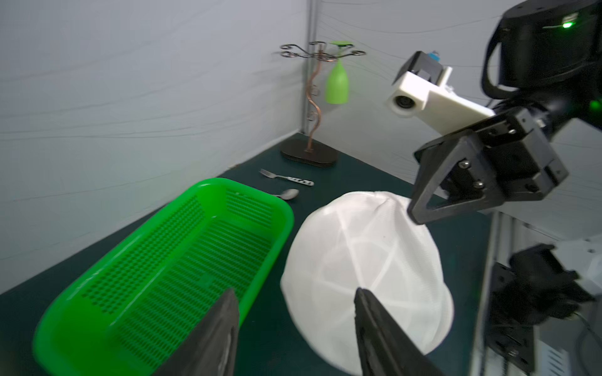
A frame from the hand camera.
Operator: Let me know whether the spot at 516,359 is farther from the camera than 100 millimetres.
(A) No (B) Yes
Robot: B
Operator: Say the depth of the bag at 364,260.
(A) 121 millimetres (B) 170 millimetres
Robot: B
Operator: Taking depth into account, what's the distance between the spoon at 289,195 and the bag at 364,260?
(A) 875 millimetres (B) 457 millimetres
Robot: B
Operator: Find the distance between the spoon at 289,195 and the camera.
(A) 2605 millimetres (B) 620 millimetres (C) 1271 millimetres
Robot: B
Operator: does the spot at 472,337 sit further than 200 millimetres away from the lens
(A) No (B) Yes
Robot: B
